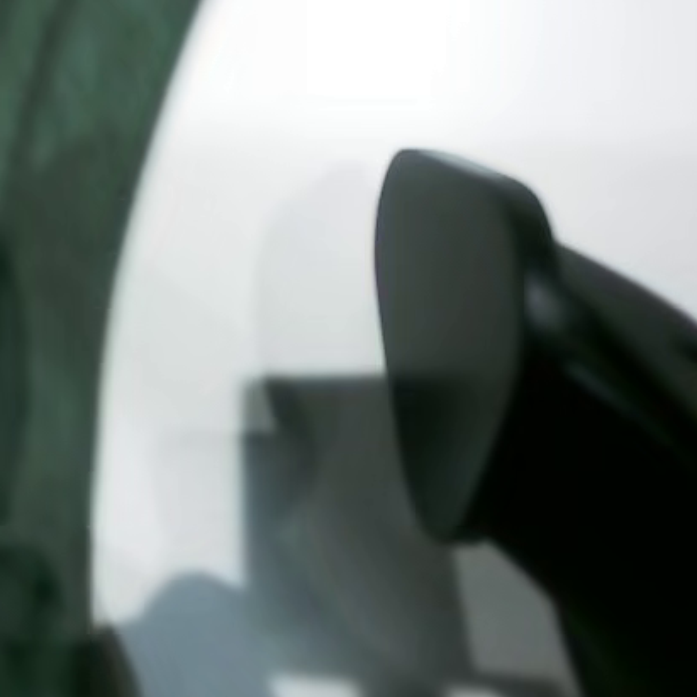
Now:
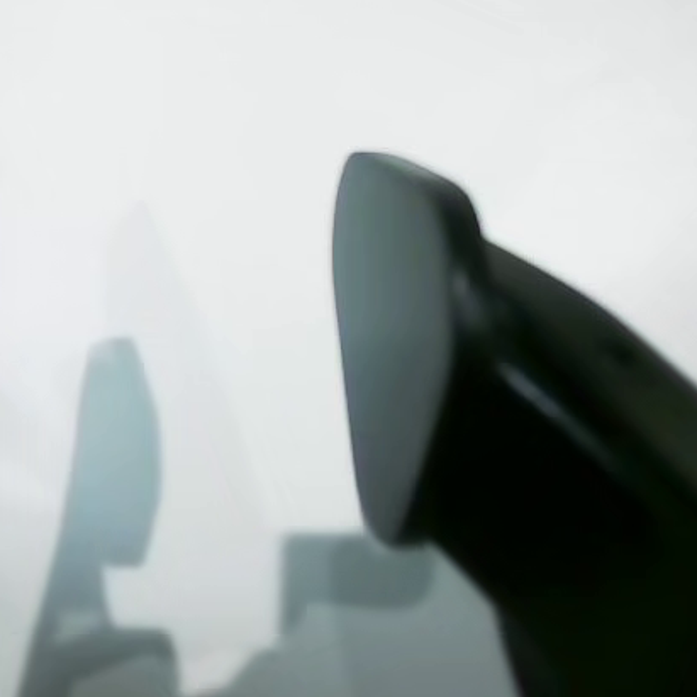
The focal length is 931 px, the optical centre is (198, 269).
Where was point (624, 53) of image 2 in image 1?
out of view
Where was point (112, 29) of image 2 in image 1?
out of view
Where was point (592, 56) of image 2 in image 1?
out of view
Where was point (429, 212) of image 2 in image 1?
on the gripper
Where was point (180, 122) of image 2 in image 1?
out of view
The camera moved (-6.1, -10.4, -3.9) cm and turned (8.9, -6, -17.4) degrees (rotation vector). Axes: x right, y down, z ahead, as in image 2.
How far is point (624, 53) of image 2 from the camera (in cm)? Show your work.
Same point in image 1: out of view, so can't triangulate
Depth by eye ≈ 18.4 cm
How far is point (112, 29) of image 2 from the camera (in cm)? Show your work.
Same point in image 1: out of view, so can't triangulate
Depth by eye ≈ 22.0 cm
